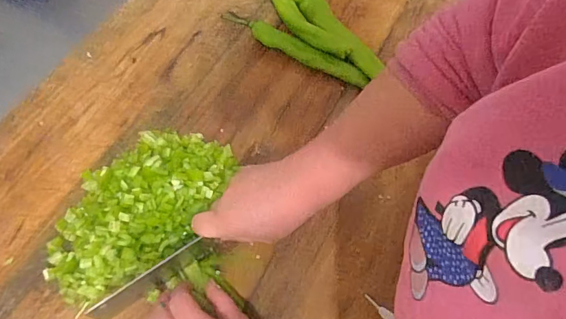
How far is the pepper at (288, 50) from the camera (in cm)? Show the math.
Endpoints: (224, 13), (366, 84)
True span ≈ 23.6 cm
Span in pixels = sqrt((366 - 224)^2 + (84 - 13)^2) = 159 px
Focal length ≈ 400 px
Distance = focal length * true span / span in pixels = 400 * 23.6 / 159 = 59.4 cm
